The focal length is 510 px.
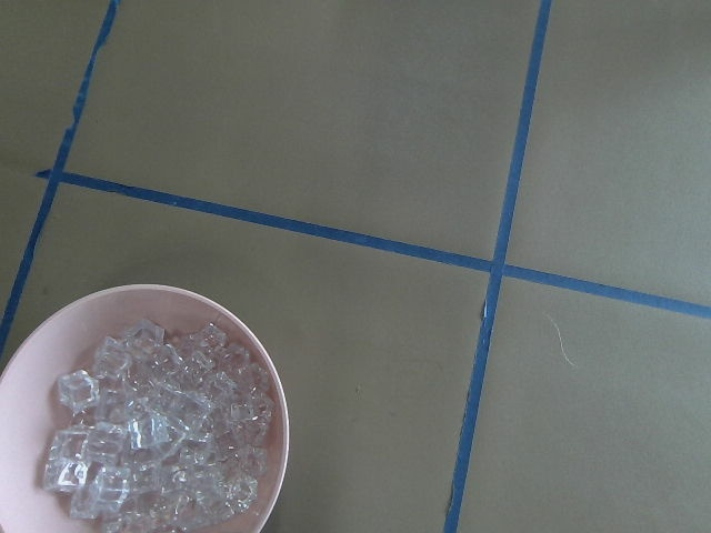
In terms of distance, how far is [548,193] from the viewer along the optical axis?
0.456 metres

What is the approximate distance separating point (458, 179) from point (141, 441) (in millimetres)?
328

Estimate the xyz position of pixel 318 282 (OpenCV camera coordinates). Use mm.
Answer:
(-34, 15, 446)

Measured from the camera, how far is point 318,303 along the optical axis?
0.443 metres

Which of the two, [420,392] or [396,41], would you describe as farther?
[396,41]

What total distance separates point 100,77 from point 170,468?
358 mm

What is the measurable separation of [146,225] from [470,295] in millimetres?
292

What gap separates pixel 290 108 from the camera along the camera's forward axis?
0.473 meters

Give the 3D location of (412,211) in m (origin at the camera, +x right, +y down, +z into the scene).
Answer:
(0.049, -0.047, 0.455)

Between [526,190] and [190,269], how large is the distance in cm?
30.4

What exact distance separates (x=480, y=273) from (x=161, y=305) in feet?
0.856

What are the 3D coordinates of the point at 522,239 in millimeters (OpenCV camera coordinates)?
(145, -22, 450)

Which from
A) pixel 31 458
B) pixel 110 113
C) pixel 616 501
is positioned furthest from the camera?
pixel 110 113

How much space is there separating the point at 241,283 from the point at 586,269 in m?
0.299

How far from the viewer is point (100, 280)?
1.474 feet

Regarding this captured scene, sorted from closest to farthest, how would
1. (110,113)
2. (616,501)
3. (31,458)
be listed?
1. (31,458)
2. (616,501)
3. (110,113)

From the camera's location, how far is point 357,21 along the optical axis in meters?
0.487

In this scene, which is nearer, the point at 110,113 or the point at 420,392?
the point at 420,392

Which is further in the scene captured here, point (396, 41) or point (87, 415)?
point (396, 41)

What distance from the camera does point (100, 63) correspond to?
19.05 inches

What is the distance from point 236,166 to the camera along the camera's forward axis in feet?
1.525

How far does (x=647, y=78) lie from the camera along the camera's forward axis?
473 mm

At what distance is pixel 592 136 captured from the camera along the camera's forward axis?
0.465 metres
